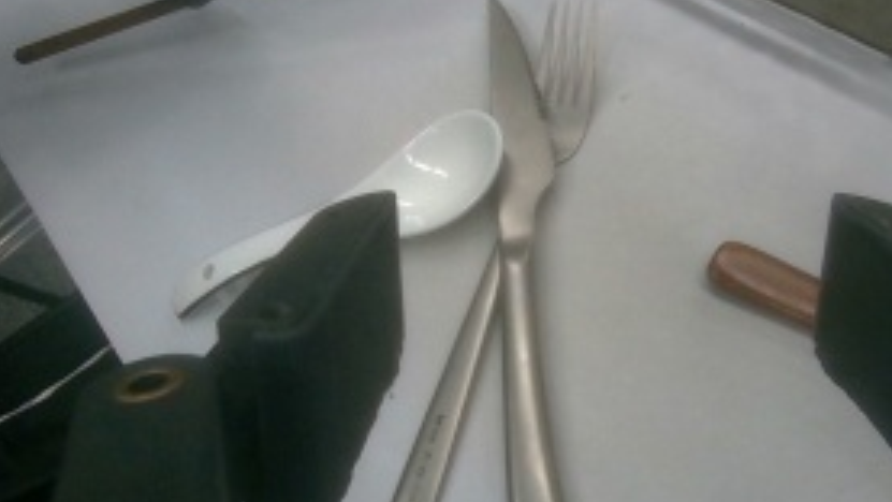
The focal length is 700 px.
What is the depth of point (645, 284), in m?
0.223
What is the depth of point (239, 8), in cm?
34.1
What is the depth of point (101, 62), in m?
0.340
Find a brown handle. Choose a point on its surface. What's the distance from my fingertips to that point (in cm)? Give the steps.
Where the fingertips would meet: pixel (602, 231), depth ≈ 11.2 cm
Brown handle: pixel (764, 281), depth ≈ 20.8 cm
Ahead = object depth - fingertip depth = 20.8 - 11.2 = 9.6 cm
Right of the fingertips ≈ 5.6 cm
Down from the fingertips ≈ 2.0 cm
Total distance = √(ahead² + right² + down²) = √(9.6² + 5.6² + 2.0²) = 11.3 cm
